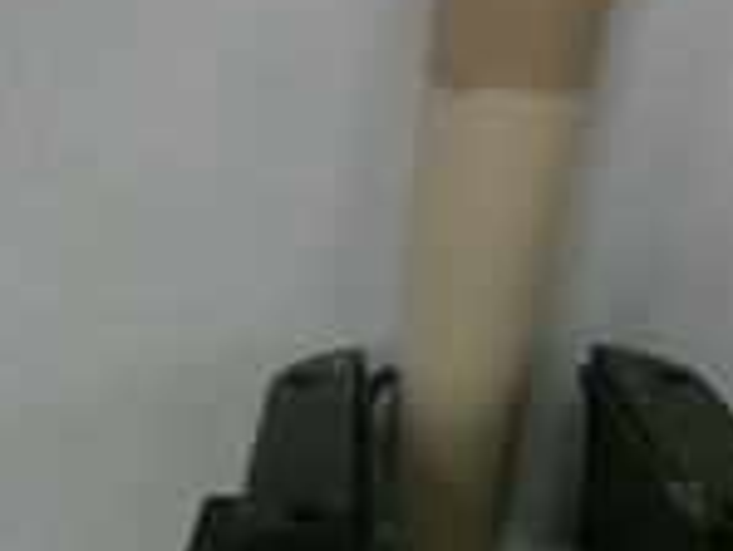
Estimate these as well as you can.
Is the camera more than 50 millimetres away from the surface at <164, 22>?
yes
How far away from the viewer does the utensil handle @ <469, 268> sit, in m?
0.089 metres
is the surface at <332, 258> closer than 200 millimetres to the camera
yes
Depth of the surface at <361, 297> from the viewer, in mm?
103 millimetres
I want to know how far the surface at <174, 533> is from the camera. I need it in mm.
102 millimetres
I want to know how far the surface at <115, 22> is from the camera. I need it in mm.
105 millimetres
